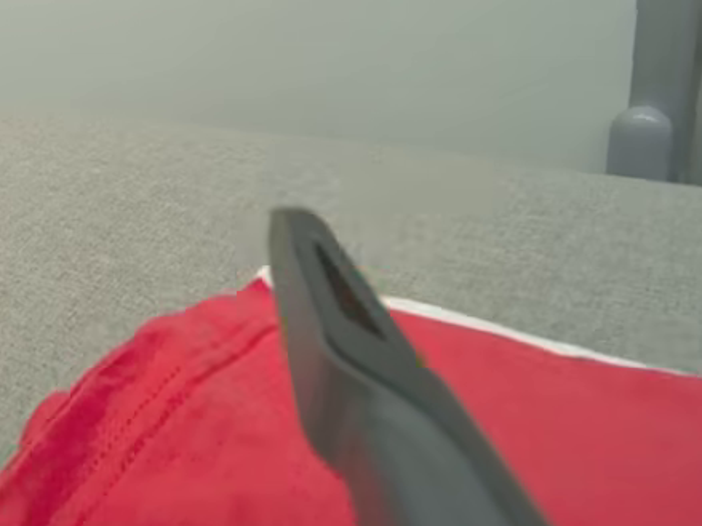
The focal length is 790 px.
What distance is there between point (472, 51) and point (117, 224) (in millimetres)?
398

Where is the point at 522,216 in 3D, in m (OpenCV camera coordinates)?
(0.062, -0.019, 0.339)

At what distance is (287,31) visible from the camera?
27.86 inches

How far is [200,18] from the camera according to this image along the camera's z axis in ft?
2.398

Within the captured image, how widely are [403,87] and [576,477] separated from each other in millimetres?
560

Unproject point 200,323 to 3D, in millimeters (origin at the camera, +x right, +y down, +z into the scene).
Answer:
(-34, 15, 189)

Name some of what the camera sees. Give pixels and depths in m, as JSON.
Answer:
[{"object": "flat red garment", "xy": [659, 496], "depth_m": 0.171}]

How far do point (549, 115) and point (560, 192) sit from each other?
1.086 ft

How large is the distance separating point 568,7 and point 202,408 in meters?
0.523

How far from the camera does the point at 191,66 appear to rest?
2.528 feet

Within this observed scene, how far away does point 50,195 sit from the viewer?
1.219ft

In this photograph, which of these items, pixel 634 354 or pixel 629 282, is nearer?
pixel 634 354

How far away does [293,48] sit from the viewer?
716 millimetres

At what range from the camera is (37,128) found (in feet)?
1.466

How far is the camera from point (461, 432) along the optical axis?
8.4 centimetres

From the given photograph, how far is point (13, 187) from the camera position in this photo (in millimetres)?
385

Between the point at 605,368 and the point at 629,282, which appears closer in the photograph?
the point at 605,368

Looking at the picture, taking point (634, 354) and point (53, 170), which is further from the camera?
point (53, 170)
